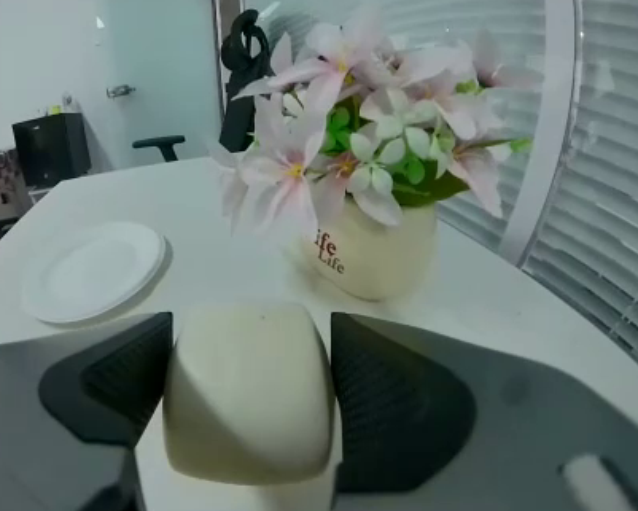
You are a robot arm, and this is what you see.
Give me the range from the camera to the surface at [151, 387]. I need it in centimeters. 7.0 centimetres
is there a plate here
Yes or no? yes
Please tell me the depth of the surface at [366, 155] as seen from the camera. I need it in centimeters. 10.2 centimetres
